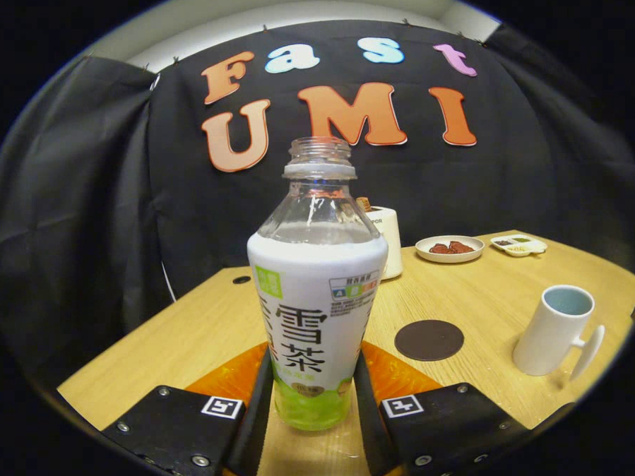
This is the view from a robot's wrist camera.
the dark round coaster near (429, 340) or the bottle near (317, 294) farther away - the dark round coaster
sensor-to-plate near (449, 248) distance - 515 millimetres
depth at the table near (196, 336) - 297 millimetres
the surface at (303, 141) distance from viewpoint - 88 millimetres
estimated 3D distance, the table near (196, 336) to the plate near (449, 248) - 586 millimetres
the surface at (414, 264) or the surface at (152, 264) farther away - the surface at (152, 264)
